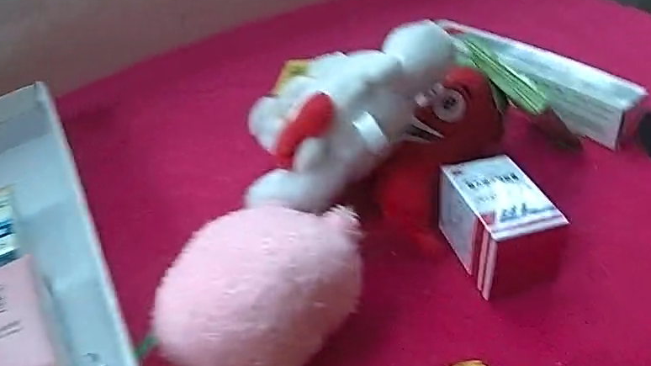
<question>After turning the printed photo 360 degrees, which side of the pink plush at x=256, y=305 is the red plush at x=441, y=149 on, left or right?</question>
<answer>right</answer>
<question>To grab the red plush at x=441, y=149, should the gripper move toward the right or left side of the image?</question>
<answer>right</answer>
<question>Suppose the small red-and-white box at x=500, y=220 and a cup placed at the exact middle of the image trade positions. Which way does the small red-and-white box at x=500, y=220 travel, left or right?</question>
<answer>left</answer>
